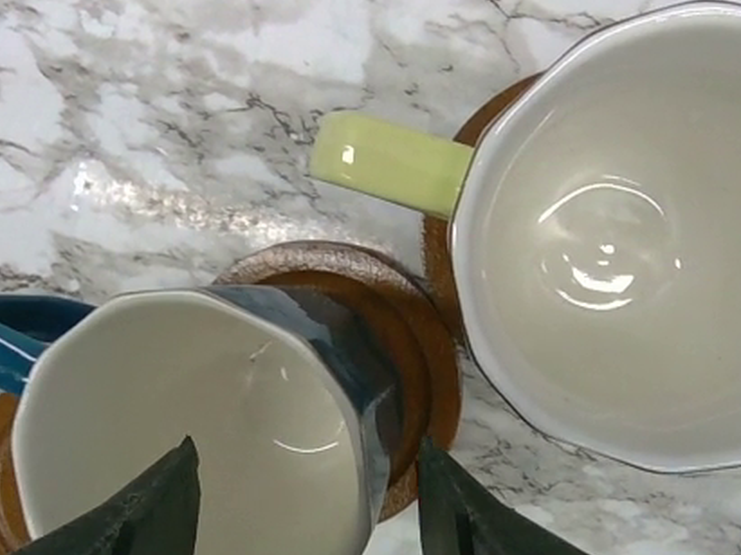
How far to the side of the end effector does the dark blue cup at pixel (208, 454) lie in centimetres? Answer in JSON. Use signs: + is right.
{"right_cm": -2.3}
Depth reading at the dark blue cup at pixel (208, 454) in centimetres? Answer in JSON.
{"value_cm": 16.1}
